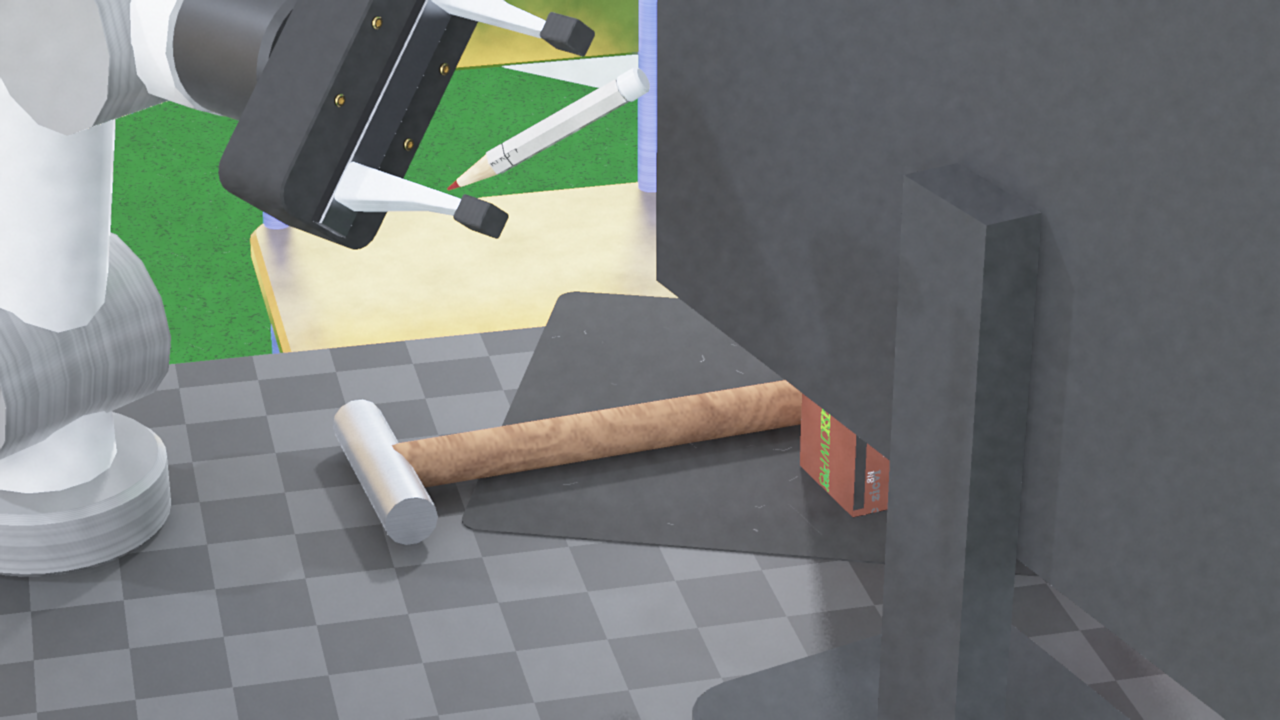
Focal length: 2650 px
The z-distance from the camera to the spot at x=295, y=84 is 41.0 in.
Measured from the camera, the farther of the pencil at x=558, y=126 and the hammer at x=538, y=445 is the hammer.
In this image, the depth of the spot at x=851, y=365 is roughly 44.8 in.
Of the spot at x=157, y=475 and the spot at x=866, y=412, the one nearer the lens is the spot at x=866, y=412.
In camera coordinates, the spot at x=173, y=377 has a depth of 58.3 in.
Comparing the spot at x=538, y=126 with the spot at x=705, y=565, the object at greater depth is the spot at x=705, y=565.
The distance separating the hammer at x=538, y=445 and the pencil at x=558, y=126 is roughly 15.8 in.
